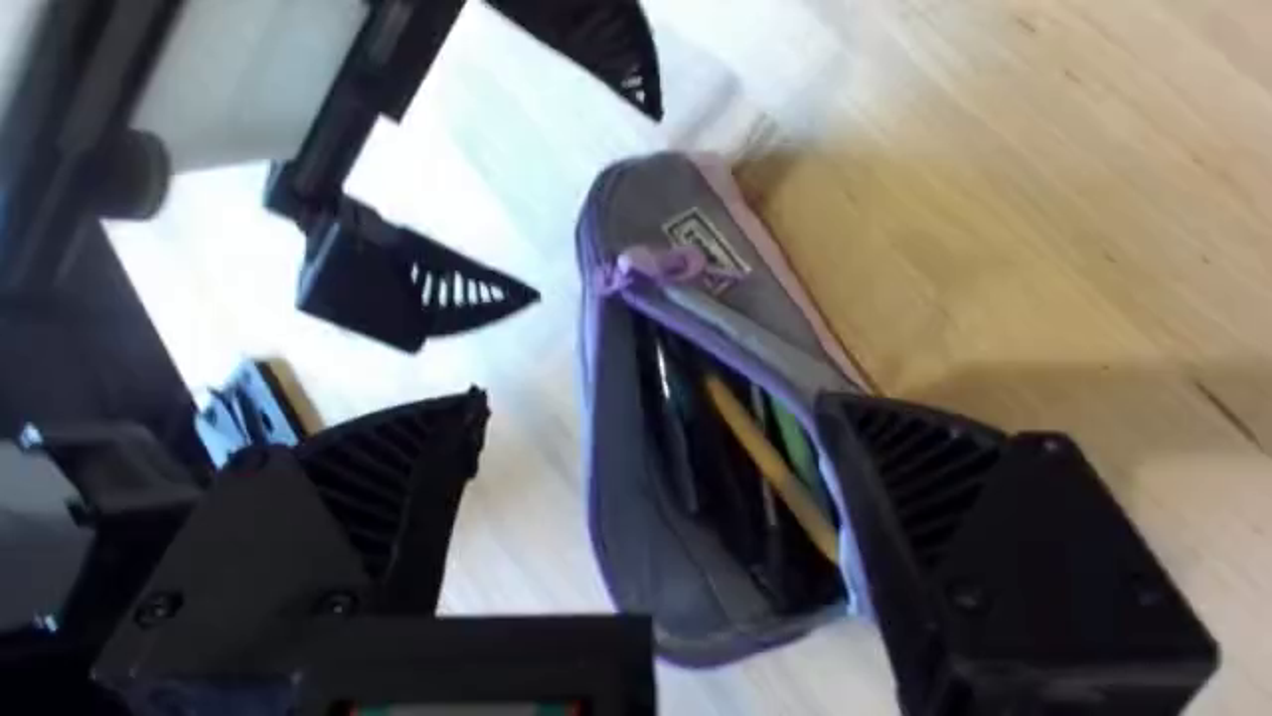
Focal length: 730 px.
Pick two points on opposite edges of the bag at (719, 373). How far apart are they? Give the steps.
Actual size ≈ 21.6 cm
Edge pixels: (712, 166), (731, 661)
Size in pixels = √((731 − 712)² + (661 − 166)²) = 495 px
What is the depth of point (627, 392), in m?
0.297
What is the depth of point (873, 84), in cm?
33.7
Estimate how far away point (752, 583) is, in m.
0.308
